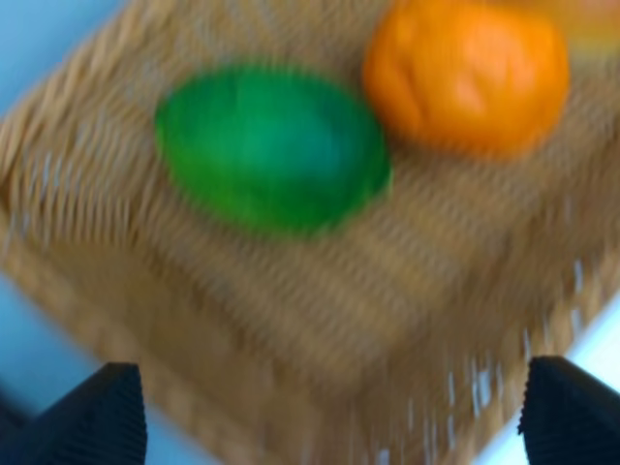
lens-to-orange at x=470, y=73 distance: 0.171 m
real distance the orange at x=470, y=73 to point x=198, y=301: 0.146 m
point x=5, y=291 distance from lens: 0.250 m
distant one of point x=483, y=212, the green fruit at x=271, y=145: point x=483, y=212
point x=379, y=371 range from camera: 0.239 m
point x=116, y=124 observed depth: 0.221 m
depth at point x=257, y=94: 0.205 m
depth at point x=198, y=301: 0.253 m
